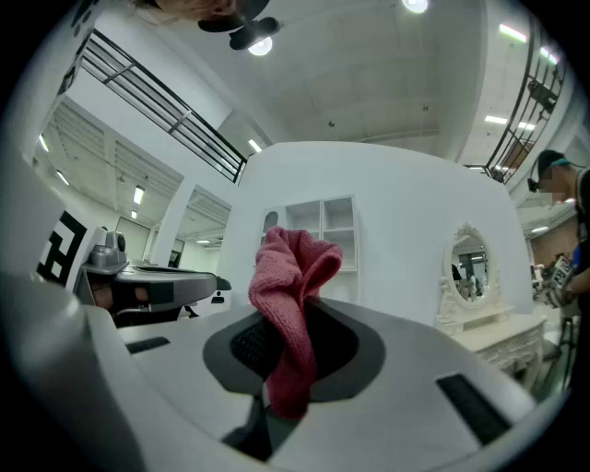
Input: The cloth near (289, 277) closer than 0.04 meters to the lens?
Output: no
Input: How far do you reckon point (371, 290) is from the cloth near (289, 277) (m)?
Output: Roughly 1.2 meters in a straight line.
Input: If I'm looking through this camera, how far away is point (231, 112) (m)?
Output: Looks like 2.9 meters.
Input: Quick sanity check: point (347, 213) more than 0.7 meters out from the camera?
Output: yes
Input: Work out whether point (371, 290) or point (225, 147) is the more distant one.
Output: It's point (225, 147).
Input: More than 3.1 meters between the camera and point (185, 153)?
Output: no
